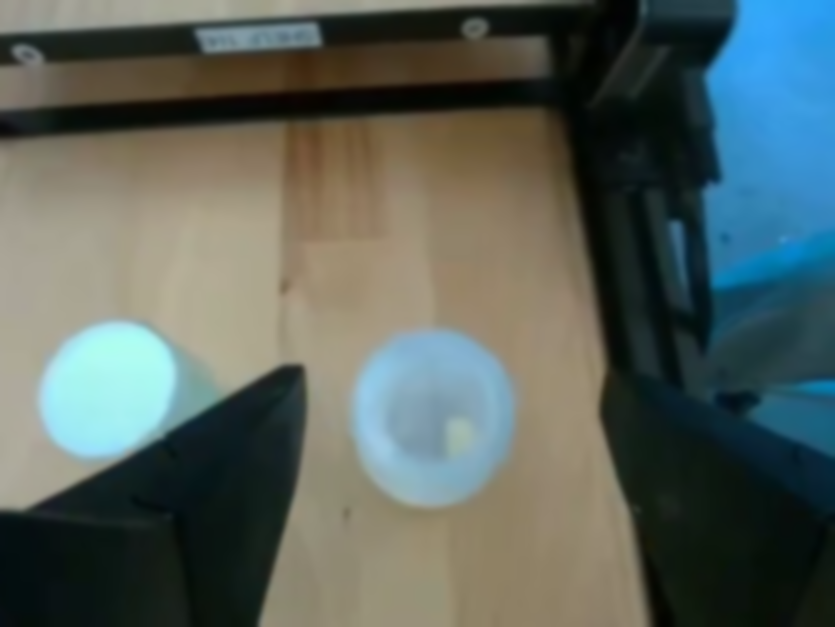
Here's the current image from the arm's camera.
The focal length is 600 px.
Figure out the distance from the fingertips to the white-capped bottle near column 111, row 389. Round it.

Distance is 6 centimetres.

